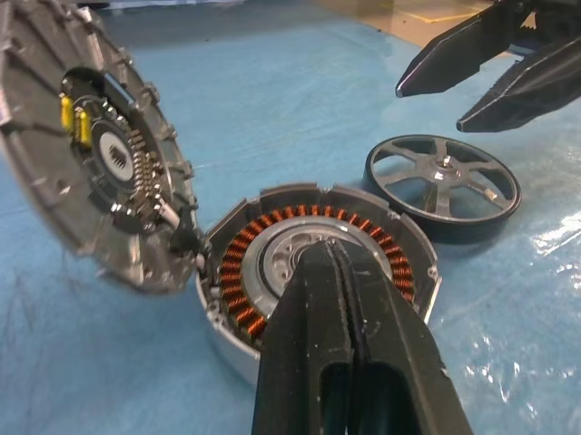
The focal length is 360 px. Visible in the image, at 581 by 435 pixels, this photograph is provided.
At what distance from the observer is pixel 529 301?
0.161 meters

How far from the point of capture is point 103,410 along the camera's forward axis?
12.5cm

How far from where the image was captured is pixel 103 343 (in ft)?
0.472

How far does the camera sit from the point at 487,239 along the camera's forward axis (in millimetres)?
182

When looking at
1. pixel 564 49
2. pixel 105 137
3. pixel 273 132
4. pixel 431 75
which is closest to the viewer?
pixel 105 137

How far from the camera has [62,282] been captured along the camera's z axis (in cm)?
16.7

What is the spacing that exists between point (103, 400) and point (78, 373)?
16mm

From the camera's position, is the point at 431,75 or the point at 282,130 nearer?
the point at 431,75

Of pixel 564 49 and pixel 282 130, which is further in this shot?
pixel 282 130

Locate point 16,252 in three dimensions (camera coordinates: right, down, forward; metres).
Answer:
(-0.141, 0.018, 0.180)

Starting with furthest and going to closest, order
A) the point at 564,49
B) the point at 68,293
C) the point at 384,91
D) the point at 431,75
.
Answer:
the point at 384,91
the point at 431,75
the point at 68,293
the point at 564,49

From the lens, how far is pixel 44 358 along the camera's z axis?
0.454 ft

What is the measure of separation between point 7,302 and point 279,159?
172 mm

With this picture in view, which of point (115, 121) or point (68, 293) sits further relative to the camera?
point (68, 293)

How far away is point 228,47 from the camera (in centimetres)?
42.4

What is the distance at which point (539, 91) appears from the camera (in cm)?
13.8

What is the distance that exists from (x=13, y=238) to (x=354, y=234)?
0.586ft

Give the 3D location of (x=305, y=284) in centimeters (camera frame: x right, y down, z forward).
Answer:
(0.3, 1.3, 7.1)

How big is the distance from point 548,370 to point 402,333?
11.6cm

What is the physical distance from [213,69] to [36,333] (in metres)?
0.306

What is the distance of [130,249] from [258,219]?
0.078m

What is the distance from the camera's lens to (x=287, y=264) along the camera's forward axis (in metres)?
0.144

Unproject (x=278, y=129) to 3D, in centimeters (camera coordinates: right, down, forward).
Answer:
(-1.1, -7.1, 28.4)
